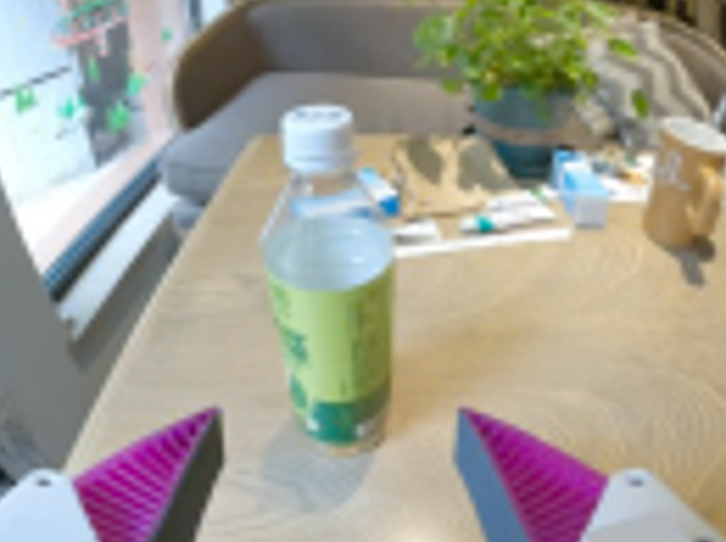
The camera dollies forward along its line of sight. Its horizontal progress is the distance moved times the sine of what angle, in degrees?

51

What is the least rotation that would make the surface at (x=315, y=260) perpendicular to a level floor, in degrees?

32

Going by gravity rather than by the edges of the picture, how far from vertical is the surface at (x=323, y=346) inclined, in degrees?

2

